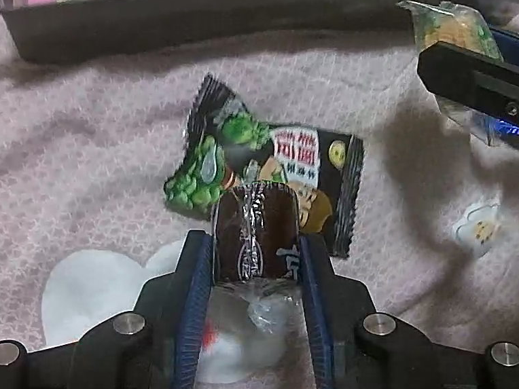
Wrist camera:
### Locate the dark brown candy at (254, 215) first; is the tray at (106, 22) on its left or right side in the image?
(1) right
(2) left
2

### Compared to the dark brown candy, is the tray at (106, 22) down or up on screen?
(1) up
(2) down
1

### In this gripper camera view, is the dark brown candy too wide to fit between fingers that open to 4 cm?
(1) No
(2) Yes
1

